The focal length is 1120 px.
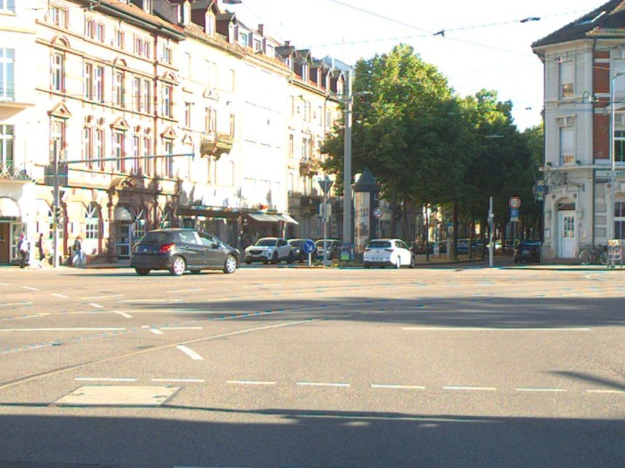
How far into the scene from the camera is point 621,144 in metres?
63.2

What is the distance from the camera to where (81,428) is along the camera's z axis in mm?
8205

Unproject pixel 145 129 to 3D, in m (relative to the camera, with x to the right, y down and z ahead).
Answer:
(-10.73, -6.40, 72.50)

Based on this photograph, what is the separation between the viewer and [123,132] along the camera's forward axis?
2741 inches

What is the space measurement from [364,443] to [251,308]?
1241cm

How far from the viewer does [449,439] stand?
8.05 metres

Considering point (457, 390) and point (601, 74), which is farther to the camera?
point (601, 74)

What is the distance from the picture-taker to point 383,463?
24.2 feet

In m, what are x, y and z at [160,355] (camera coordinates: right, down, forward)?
(-1.73, 1.31, 12.83)

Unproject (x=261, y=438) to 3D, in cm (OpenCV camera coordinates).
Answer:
(-36, 140, 808)

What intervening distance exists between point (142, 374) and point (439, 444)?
13.6ft

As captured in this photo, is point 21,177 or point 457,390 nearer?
point 457,390

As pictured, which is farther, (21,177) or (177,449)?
(21,177)

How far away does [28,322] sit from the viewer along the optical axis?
17456 mm

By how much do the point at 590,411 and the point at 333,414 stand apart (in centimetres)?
219

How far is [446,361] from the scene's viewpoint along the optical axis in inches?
503

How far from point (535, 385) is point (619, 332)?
601 cm

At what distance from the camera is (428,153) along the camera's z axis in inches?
2691

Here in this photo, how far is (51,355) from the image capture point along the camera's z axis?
1287 cm

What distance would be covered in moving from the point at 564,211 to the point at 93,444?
5335 centimetres

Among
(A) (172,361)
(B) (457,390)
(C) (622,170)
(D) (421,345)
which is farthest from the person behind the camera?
(C) (622,170)

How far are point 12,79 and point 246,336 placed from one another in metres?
47.4

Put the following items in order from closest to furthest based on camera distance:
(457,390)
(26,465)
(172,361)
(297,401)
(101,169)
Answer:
(26,465)
(297,401)
(457,390)
(172,361)
(101,169)
